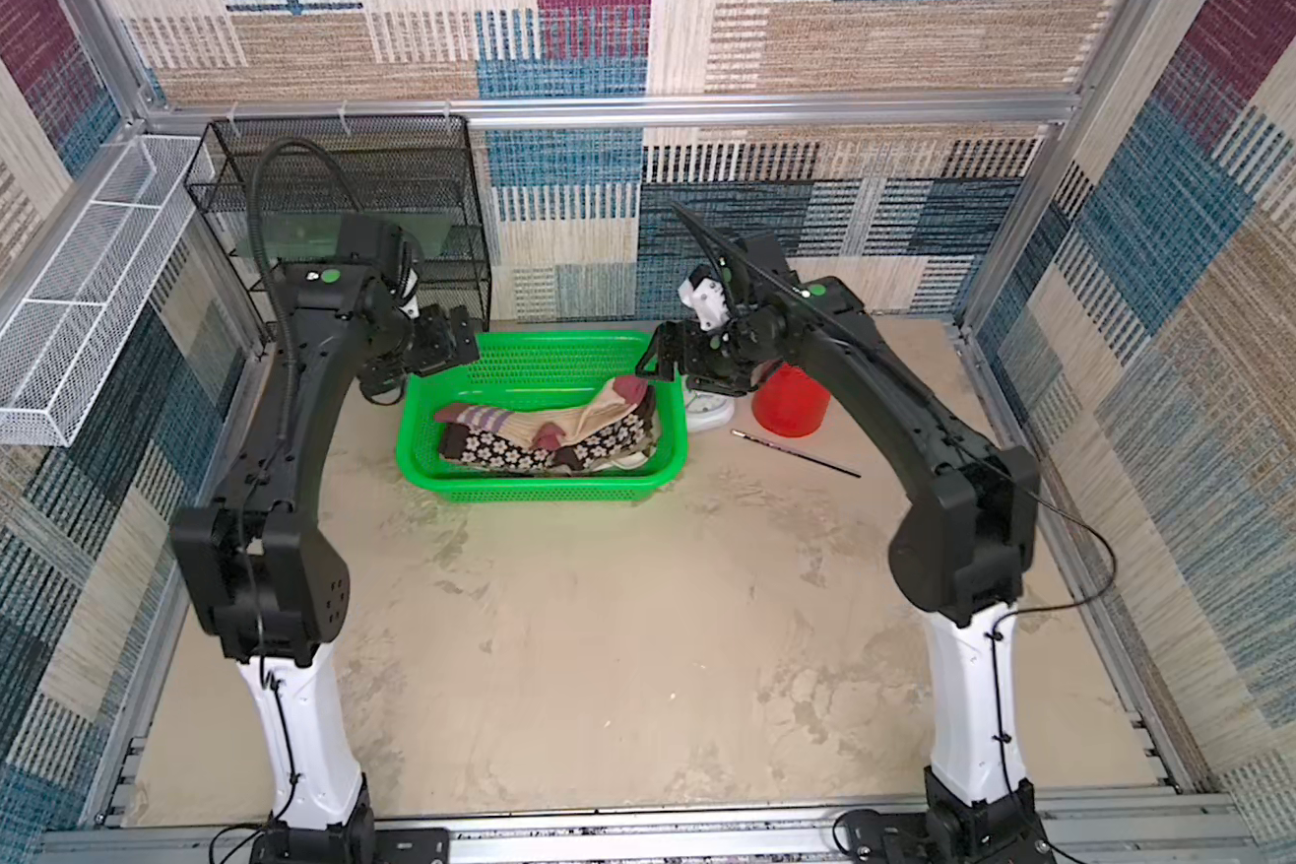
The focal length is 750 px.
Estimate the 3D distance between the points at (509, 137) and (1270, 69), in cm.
81.4
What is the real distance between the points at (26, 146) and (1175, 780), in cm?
142.0
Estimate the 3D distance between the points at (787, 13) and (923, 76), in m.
0.206
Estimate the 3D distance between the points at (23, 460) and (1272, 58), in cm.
128.5
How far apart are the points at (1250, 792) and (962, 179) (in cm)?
79.2
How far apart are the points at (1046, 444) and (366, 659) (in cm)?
98.3
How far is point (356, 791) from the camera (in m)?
0.669
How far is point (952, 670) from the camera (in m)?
0.616
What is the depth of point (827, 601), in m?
0.931
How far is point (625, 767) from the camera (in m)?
0.818
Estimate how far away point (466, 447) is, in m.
1.029
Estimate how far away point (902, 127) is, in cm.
101.0
